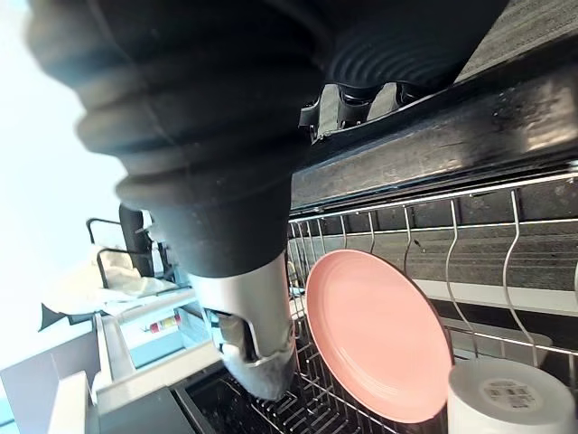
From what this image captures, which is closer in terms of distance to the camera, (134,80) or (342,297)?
(134,80)

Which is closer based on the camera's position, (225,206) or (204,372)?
(225,206)

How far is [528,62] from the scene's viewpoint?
0.433 feet

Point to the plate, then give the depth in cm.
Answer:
(378, 334), 34.1 cm

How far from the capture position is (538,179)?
5.33 inches

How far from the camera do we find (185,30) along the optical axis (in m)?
0.070

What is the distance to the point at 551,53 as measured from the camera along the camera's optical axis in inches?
6.20

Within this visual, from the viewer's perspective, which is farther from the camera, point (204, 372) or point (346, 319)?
point (204, 372)

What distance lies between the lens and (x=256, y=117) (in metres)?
0.086

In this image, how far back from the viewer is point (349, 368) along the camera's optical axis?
0.386 m

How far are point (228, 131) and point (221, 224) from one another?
0.031m

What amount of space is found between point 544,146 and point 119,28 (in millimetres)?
182

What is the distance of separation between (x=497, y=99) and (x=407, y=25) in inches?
2.51

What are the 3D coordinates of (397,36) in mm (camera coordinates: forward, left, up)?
(119, -50, 84)

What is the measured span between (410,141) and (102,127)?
0.533ft

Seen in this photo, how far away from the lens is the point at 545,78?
0.127m

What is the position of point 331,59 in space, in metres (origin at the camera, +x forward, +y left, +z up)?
(0.095, -0.017, 0.059)

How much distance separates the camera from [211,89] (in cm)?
8.8
